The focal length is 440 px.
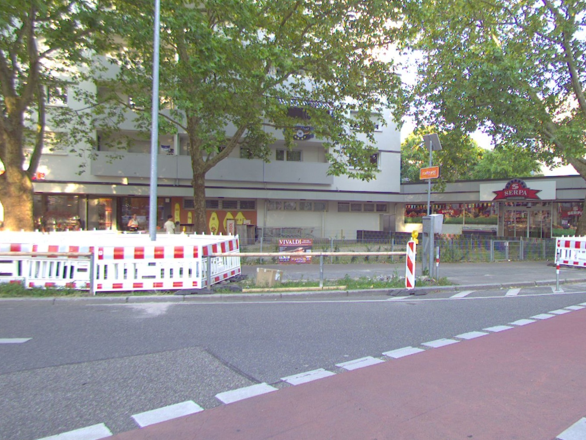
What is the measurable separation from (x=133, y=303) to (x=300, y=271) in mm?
5730

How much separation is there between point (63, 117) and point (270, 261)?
1411 cm

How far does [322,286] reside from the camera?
997cm

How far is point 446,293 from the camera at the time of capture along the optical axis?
963cm

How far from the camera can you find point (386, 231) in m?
26.6

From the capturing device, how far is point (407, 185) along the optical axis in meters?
32.0

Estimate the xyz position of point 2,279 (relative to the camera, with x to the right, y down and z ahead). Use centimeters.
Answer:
(-594, 118, 947)

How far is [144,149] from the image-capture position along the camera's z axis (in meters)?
29.3

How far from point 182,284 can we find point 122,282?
1.21 metres

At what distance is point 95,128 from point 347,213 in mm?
16885

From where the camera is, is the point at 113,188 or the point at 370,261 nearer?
the point at 370,261

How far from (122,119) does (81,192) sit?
212 inches

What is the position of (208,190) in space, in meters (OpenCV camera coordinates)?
(-5.09, -1.71, 27.08)

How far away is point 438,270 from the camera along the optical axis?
1334 centimetres

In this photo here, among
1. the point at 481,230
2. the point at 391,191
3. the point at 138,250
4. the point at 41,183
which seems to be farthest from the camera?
the point at 391,191

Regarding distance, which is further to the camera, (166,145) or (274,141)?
(274,141)

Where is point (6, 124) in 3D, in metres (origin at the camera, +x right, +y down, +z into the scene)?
(-9.38, -3.01, 15.16)

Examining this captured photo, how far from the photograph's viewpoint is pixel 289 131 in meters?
25.3

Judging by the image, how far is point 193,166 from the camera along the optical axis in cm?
2299

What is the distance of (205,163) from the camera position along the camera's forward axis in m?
23.0

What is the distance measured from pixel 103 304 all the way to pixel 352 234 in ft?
79.2

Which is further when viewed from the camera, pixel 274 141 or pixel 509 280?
pixel 274 141

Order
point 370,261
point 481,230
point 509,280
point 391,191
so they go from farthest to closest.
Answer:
point 391,191 > point 481,230 > point 370,261 > point 509,280
